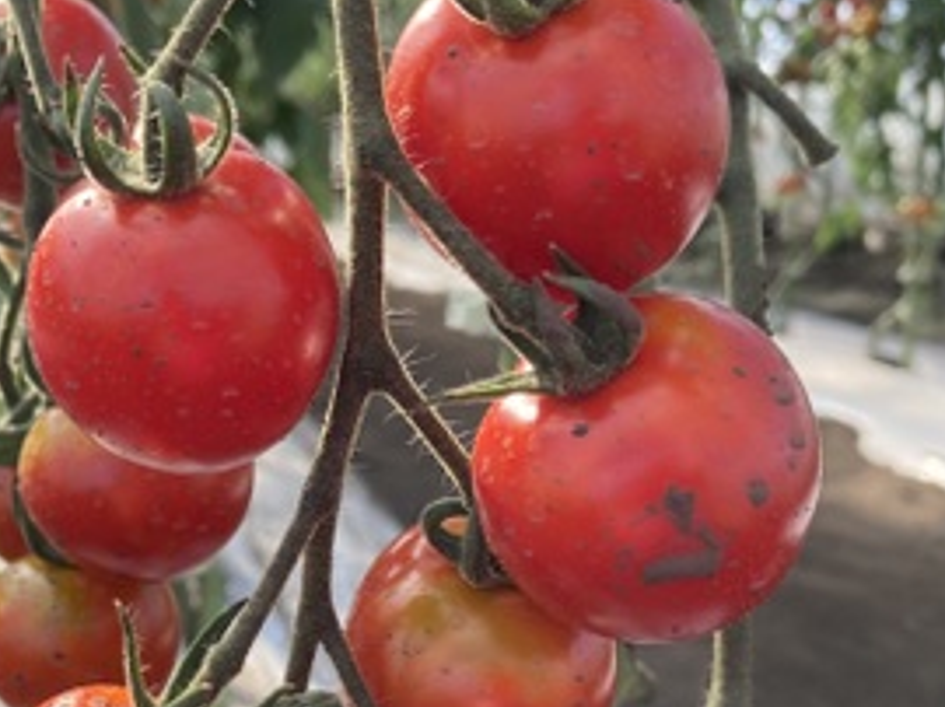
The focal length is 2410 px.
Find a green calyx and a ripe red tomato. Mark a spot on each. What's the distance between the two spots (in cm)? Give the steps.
Green calyx: pixel (152, 138), depth ≈ 22.1 cm
Ripe red tomato: pixel (656, 481), depth ≈ 21.1 cm
Difference in the image plane ≈ 5.5 cm
Depth difference = 22.1 - 21.1 = 1.0 cm
Total distance = sqrt(difference in the image plane^2 + depth difference^2) = sqrt(5.5^2 + 1.0^2) = 5.6 cm
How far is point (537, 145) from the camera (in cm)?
21.7
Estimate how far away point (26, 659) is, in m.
0.278
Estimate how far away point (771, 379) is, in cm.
21.5
